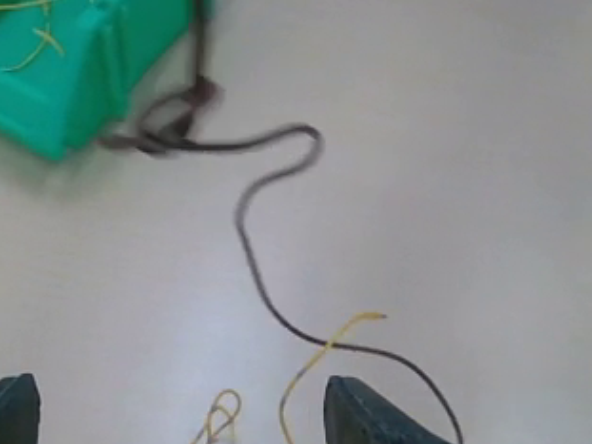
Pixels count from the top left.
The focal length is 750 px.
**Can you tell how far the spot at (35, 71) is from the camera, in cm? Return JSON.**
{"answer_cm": 42.7}

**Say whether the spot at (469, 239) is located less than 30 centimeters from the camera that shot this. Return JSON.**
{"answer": false}

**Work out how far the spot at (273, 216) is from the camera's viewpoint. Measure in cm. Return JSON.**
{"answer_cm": 38.9}

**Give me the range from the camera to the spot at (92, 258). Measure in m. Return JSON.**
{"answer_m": 0.365}

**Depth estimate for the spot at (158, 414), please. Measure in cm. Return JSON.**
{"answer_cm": 32.4}

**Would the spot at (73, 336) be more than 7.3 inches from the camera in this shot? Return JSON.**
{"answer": true}

